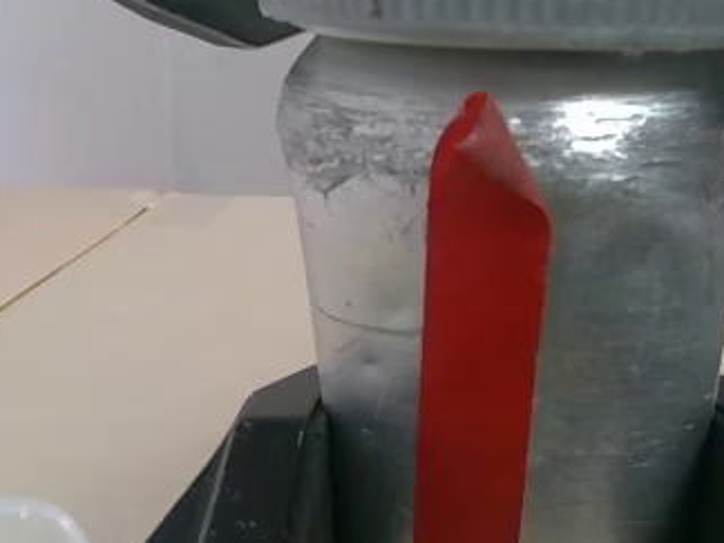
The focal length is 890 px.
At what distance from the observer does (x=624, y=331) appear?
0.068 metres

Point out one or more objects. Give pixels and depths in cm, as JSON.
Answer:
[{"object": "jar", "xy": [593, 477], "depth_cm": 7.2}]

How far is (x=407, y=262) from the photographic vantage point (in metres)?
0.070

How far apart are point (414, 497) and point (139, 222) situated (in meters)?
0.603

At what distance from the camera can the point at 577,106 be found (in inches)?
2.53

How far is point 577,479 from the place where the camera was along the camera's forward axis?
7.2cm

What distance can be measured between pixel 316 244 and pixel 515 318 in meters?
0.020

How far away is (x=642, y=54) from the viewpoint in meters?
0.065

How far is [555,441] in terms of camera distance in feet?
0.232

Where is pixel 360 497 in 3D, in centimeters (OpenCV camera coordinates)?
(0.0, 2.1, 8.0)

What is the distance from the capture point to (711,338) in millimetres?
73

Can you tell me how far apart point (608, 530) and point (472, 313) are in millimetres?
26

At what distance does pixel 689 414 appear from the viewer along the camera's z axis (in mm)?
74

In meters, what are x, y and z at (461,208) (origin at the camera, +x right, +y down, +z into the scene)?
(0.007, -0.004, 0.064)
